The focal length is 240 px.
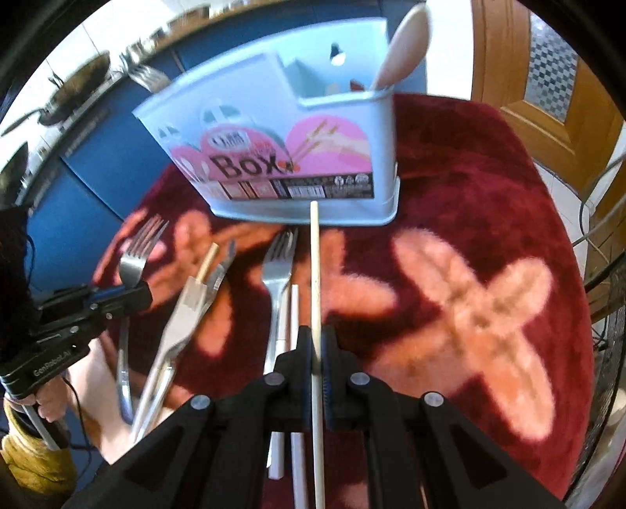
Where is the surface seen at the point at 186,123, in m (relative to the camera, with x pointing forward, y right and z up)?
(0.124, -0.086, 0.101)

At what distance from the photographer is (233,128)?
0.400ft

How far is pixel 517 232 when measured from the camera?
0.145m

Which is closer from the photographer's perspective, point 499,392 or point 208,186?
point 499,392

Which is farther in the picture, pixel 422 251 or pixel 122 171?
pixel 122 171

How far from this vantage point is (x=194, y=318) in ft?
0.534

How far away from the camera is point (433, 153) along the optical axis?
204 mm

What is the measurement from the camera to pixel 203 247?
21.2 centimetres

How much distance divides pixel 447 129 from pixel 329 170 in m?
0.202

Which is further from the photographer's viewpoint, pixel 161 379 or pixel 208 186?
pixel 208 186

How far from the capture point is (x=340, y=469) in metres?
0.101

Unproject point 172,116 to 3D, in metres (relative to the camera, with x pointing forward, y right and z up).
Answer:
(0.119, -0.098, 0.108)

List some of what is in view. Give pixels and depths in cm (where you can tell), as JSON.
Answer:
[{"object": "red flowered cloth", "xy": [469, 219], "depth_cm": 16.2}, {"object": "wooden chopstick", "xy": [315, 255]}, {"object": "pale fork", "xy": [183, 313], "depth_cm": 16.7}, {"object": "blue utensil box", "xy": [273, 129], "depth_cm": 12.0}, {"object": "single pale spoon", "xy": [403, 47]}]

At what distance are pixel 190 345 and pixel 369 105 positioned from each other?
0.640ft

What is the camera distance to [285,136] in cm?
12.3

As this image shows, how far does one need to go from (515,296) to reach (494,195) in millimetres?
98

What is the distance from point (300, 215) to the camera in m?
0.192

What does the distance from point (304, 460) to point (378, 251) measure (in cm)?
14.7
